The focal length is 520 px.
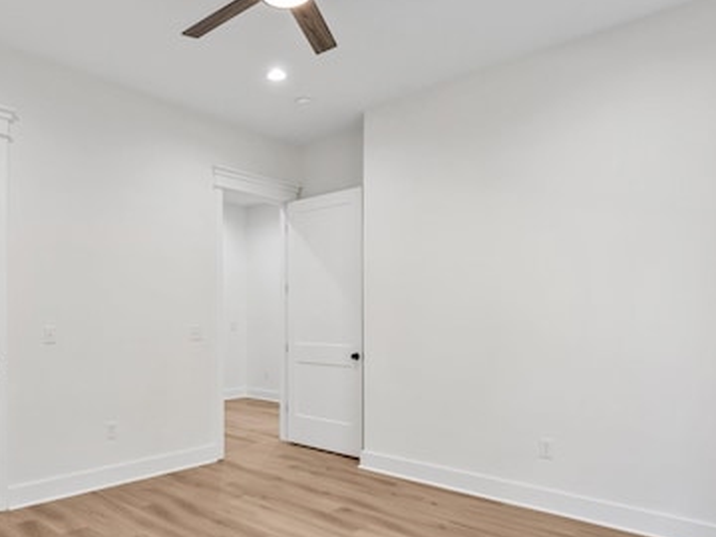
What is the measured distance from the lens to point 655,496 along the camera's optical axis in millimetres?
3369

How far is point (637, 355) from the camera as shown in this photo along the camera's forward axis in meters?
3.49

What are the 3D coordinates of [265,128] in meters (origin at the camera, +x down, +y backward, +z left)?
(-1.32, -4.96, 0.92)

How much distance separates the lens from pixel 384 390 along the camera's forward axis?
440 cm

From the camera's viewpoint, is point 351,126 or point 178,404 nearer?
point 178,404

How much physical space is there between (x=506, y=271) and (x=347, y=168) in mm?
1943

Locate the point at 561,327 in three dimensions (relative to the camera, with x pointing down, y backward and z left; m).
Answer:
(0.40, -3.73, -1.27)

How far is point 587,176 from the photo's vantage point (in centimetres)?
375

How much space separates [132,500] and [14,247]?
1.89 meters

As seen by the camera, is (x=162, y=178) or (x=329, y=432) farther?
(x=329, y=432)

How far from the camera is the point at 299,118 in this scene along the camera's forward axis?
15.7 ft

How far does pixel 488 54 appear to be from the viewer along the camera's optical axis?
12.8 feet

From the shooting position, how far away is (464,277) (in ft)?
13.5

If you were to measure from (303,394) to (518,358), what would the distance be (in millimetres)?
2088

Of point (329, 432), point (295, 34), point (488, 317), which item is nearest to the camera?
point (295, 34)

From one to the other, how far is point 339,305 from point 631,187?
2.34 metres

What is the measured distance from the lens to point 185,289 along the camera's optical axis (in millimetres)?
4202

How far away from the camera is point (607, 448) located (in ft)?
11.5

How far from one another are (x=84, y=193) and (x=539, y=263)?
3.22 metres

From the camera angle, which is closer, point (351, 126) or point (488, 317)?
point (488, 317)

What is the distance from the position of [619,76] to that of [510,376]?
1983mm

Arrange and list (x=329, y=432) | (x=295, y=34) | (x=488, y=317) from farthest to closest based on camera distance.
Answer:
(x=329, y=432) > (x=488, y=317) > (x=295, y=34)

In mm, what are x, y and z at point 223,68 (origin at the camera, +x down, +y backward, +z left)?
(-1416, -3705, 984)
